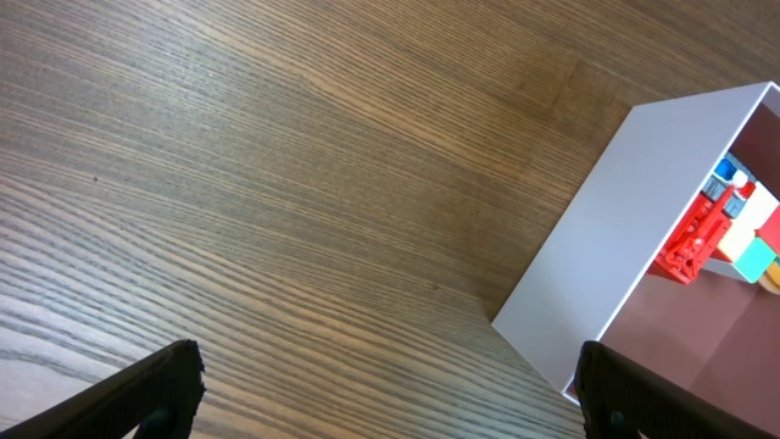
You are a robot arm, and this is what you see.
Tell me whether the jaws would still fall short of the red plastic toy at column 705, row 223 once pushed 20 centimetres along their axis. Answer: no
Tell me whether the red plastic toy at column 705, row 223 sits left of the fingers. Answer: no
